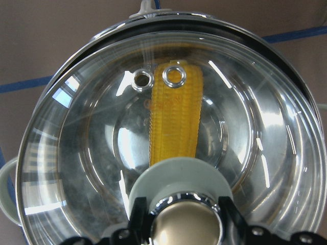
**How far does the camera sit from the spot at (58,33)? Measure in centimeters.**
28.6

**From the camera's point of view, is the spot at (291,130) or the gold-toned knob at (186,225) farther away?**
spot at (291,130)

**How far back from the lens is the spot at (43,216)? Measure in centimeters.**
19.6

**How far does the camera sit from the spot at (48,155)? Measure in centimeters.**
19.7

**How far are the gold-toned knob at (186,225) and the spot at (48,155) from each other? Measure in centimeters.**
13.0

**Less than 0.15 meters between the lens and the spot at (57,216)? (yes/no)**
No

